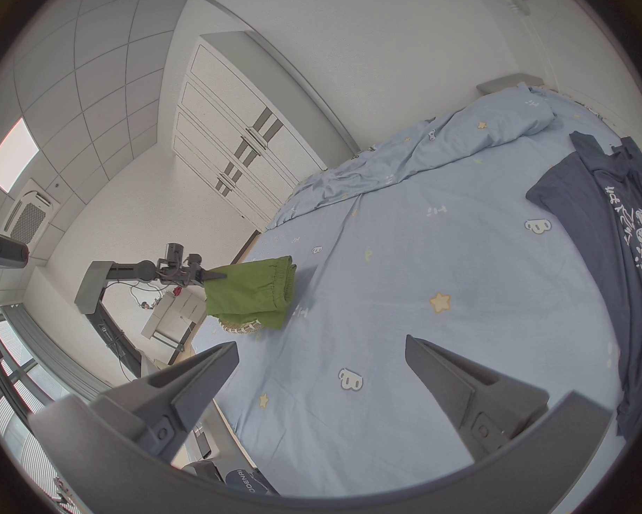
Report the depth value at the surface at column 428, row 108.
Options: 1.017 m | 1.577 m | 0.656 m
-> 1.017 m
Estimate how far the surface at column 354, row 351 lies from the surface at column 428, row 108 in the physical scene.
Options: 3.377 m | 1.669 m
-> 1.669 m
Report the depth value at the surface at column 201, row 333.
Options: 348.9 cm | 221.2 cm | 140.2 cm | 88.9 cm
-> 88.9 cm
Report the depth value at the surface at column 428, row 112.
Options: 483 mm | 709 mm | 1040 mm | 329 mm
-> 1040 mm
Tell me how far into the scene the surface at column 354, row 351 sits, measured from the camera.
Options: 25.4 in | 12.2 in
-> 12.2 in
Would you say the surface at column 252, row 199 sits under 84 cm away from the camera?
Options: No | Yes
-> No
